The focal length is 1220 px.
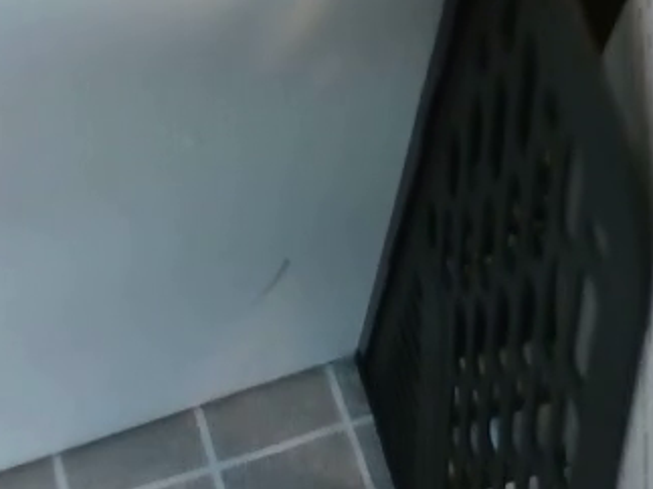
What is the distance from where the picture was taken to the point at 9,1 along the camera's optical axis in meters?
0.24

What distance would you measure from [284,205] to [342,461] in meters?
0.15

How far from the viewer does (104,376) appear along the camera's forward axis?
41.5 cm

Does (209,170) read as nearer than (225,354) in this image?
Yes

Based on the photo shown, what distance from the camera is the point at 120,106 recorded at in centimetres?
28.0

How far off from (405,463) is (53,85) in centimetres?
22.3

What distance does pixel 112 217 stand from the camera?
0.33 metres

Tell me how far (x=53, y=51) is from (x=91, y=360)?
0.17m

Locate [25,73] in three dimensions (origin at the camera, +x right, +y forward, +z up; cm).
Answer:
(-6.3, 25.8, 3.6)

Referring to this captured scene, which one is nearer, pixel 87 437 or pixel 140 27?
pixel 140 27

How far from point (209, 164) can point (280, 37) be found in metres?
0.06

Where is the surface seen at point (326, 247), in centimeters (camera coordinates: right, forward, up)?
(0.0, 39.2, -0.1)

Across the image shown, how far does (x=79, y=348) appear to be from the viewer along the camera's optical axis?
0.39m

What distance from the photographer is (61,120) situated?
277 millimetres

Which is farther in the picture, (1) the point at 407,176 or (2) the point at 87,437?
(2) the point at 87,437

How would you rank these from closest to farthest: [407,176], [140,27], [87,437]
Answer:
[140,27] < [407,176] < [87,437]

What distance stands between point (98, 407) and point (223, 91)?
182 mm

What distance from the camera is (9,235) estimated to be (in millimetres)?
314

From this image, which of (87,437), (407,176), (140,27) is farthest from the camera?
(87,437)

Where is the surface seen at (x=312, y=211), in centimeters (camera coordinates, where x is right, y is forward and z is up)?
(-0.4, 36.5, 1.0)

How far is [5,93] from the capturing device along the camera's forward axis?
0.26m

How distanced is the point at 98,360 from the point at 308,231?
8.3cm

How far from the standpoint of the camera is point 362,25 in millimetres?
285
